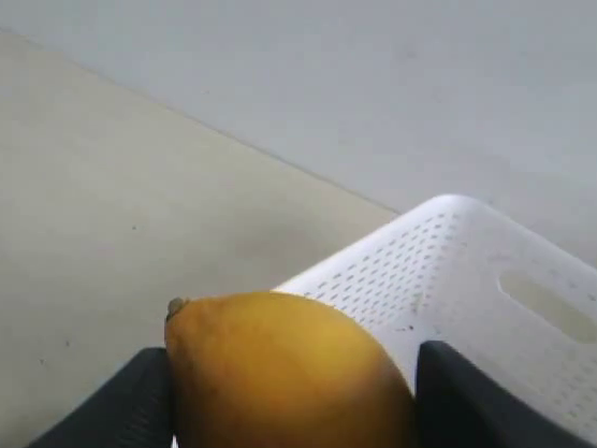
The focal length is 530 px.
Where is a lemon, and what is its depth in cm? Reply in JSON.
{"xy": [287, 376], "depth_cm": 9.9}
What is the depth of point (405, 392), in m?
0.112
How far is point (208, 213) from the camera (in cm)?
39.5
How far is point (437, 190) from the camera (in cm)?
38.1
